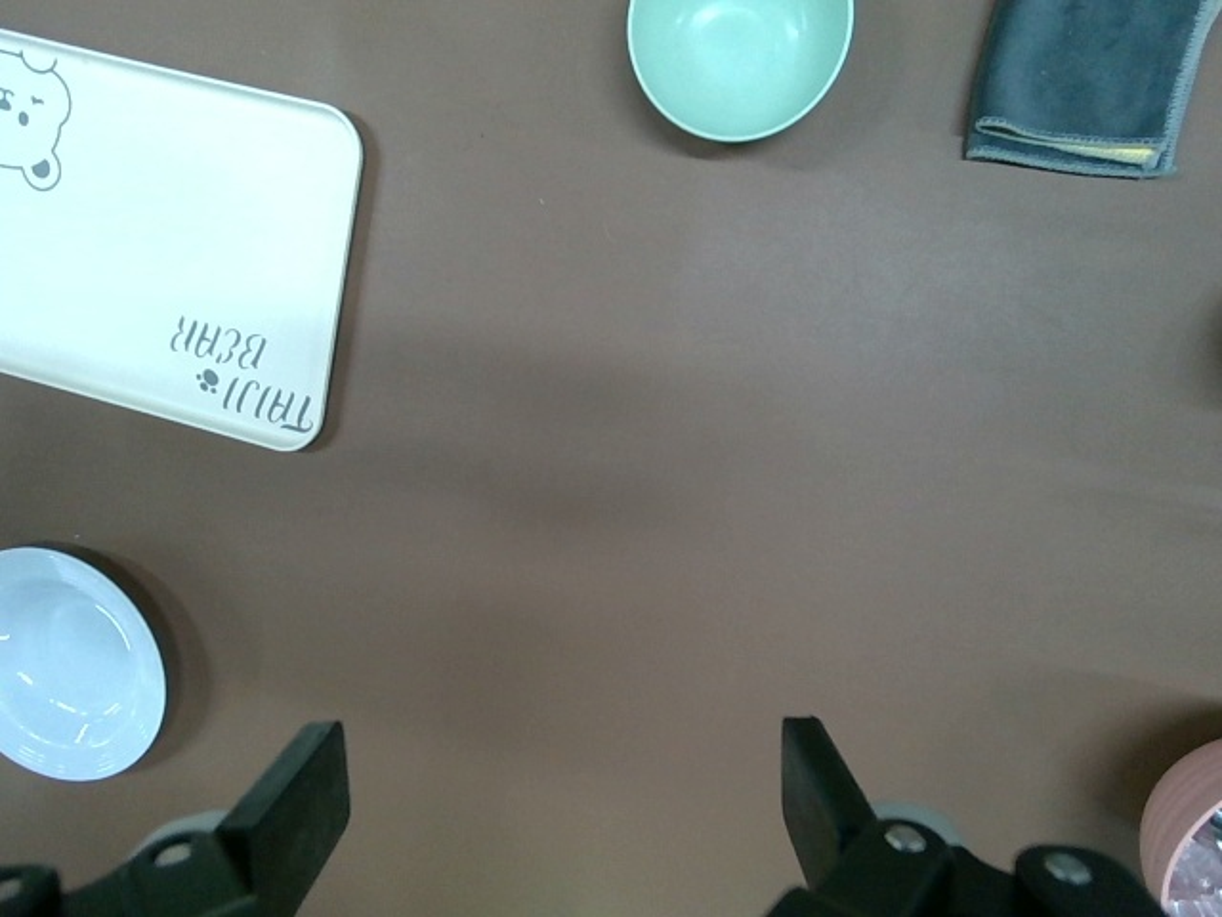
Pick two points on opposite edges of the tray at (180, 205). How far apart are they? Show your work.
Real size ≈ 26.9 cm
Edges: (120, 403), (196, 77)
Size in pixels = √((196 − 120)² + (403 − 77)²) = 335 px
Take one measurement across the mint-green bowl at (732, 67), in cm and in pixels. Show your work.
Real size ≈ 12.5 cm
Edges: (634, 70), (839, 70)
Size in pixels = 839 − 634 = 205 px
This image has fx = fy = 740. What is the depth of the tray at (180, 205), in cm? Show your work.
Depth = focal length × real size ÷ size in pixels = 740 × 26.9 ÷ 335 = 59.4 cm
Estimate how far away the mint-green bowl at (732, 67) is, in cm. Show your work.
Depth = focal length × real size ÷ size in pixels = 740 × 12.5 ÷ 205 = 45.1 cm
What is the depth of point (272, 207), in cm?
56.5
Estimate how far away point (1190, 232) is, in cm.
47.0
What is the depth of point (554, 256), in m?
0.540
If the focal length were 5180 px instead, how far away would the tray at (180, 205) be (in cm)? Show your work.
Depth = focal length × real size ÷ size in pixels = 5180 × 26.9 ÷ 335 = 415.9 cm
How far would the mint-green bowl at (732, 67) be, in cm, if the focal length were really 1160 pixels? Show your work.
Depth = focal length × real size ÷ size in pixels = 1160 × 12.5 ÷ 205 = 70.7 cm
